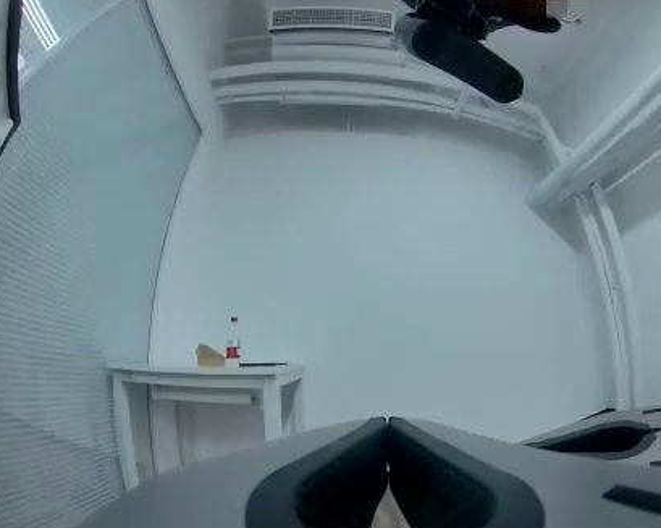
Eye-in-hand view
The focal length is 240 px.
Operator: Say which is nearer to the lens: the white table @ (x=210, y=380) or the small bottle @ (x=233, y=339).
Robot: white table
Operator: the depth at pixel (x=204, y=213) in m? Leave out the unit.
Robot: 1.76
Operator: When you look at this picture and think about how far things are from the camera, which would you say is nearer, pixel (x=582, y=386) or pixel (x=548, y=233)?
Robot: pixel (x=582, y=386)
